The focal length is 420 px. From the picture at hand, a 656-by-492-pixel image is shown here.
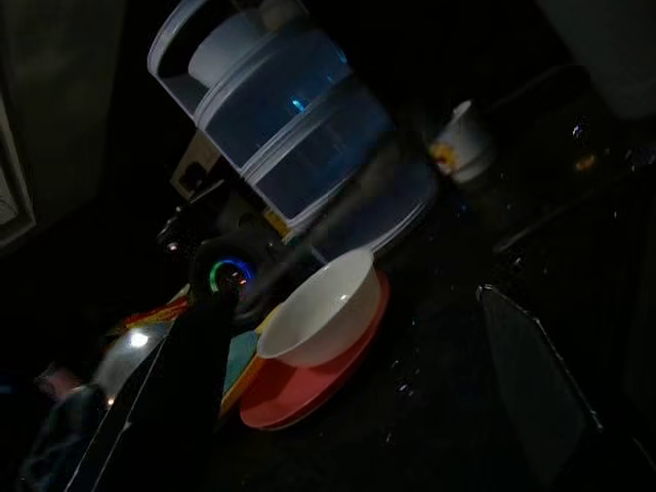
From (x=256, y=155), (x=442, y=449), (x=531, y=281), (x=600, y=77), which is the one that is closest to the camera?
(x=442, y=449)

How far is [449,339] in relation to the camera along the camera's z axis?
0.306 meters

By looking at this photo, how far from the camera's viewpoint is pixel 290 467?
1.047ft

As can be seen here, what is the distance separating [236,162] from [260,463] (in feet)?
1.343

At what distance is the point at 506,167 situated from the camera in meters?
0.486

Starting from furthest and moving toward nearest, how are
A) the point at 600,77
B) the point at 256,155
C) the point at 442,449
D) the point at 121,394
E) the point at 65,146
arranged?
1. the point at 65,146
2. the point at 256,155
3. the point at 600,77
4. the point at 442,449
5. the point at 121,394

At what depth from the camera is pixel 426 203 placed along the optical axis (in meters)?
0.584

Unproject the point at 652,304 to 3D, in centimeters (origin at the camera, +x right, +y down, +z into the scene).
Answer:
(18.3, 3.7, 23.2)

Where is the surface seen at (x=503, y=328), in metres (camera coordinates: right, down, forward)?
(0.041, 0.021, 0.096)

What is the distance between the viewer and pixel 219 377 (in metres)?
0.094

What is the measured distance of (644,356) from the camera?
0.701 feet

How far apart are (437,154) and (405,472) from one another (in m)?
0.423

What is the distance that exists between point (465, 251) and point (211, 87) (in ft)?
1.303

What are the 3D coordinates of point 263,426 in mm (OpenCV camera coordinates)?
(-56, 166, 367)

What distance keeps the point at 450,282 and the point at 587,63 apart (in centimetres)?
22.2

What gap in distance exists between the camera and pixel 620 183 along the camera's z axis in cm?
32.1

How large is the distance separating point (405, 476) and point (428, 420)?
36 mm

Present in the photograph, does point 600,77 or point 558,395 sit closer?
point 558,395

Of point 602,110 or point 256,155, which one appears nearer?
point 602,110

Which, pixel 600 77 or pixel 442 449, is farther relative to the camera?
pixel 600 77

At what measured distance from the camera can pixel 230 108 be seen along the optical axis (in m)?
0.571

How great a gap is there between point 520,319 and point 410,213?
19.61 inches

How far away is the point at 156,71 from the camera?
57.7 centimetres
